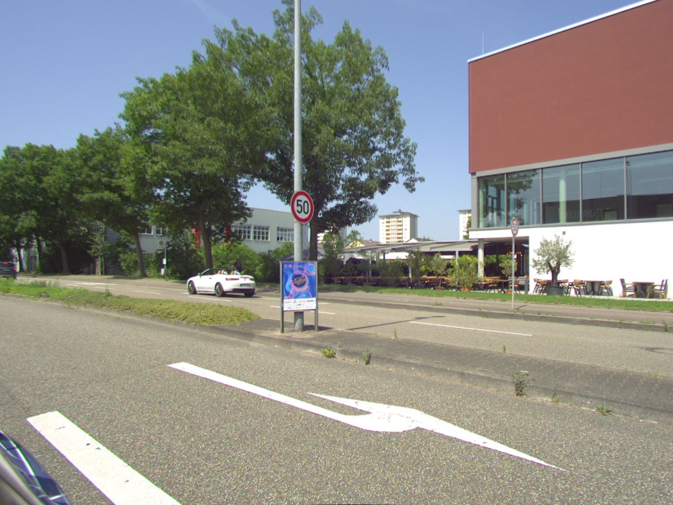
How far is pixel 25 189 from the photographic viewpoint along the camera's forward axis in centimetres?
5061

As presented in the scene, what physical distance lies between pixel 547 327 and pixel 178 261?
40.3 meters

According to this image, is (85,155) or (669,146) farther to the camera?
(85,155)

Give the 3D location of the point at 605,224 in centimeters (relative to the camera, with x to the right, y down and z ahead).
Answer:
(1386, -141, 2092)

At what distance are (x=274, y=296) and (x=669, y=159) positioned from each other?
67.0 feet

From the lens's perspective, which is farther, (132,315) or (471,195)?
(471,195)

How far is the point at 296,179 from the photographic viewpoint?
23.1 m

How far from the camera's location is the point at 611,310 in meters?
13.2

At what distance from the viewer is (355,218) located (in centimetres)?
2423

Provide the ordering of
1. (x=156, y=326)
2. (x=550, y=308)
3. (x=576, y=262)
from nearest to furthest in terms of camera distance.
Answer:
(x=156, y=326)
(x=550, y=308)
(x=576, y=262)

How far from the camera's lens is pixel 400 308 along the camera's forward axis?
1580 cm

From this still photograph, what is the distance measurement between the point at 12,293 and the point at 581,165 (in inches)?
1096

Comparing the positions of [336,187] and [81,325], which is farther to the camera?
[336,187]

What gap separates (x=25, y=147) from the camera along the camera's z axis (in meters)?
54.3

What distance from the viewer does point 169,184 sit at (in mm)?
31957

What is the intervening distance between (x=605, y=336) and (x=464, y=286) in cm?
1331

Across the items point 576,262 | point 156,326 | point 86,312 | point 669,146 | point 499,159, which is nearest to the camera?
point 156,326

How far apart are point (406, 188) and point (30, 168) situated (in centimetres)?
5064

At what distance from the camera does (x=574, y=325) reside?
11.4 metres

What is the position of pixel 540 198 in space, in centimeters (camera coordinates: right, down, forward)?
(1151, -293, 2306)

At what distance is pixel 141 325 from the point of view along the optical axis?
9818 mm

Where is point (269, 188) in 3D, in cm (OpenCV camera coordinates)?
(-462, -436, 2966)

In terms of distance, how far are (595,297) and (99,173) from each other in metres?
39.1
